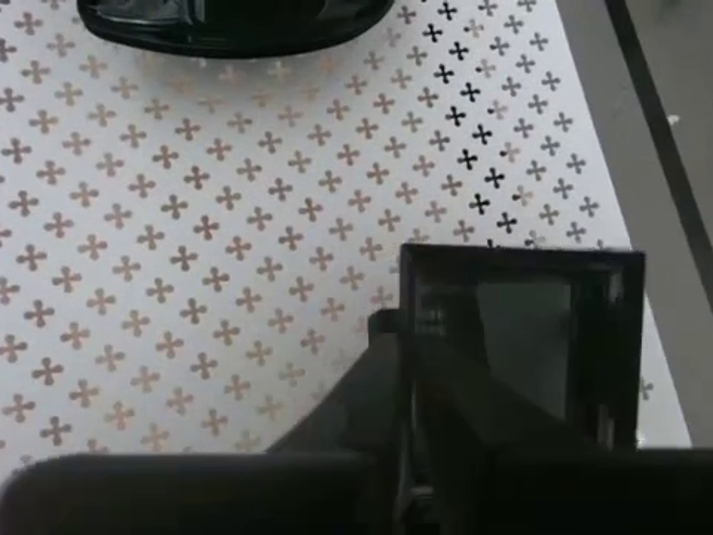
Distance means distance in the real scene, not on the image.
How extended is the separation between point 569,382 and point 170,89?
142 millimetres

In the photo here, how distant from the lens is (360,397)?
0.07 meters

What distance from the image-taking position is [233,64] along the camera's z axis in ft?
0.51

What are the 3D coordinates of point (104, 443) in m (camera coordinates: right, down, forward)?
(-0.068, 0.047, 0.129)

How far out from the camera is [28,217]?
0.446 feet

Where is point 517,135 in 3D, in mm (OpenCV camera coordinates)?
(57, -46, 168)

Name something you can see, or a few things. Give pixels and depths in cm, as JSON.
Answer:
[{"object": "glossy black square plate", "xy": [525, 349], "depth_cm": 11.4}]

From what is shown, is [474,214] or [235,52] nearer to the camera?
[235,52]

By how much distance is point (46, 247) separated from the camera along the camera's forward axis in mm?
135

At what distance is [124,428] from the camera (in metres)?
0.13

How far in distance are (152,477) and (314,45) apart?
0.13 meters

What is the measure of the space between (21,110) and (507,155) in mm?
152

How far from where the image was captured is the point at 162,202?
5.67 inches

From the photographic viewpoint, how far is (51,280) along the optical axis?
0.13m

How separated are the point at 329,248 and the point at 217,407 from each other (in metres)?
0.06

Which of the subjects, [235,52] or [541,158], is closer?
[235,52]

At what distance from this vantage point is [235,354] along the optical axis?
14.0cm
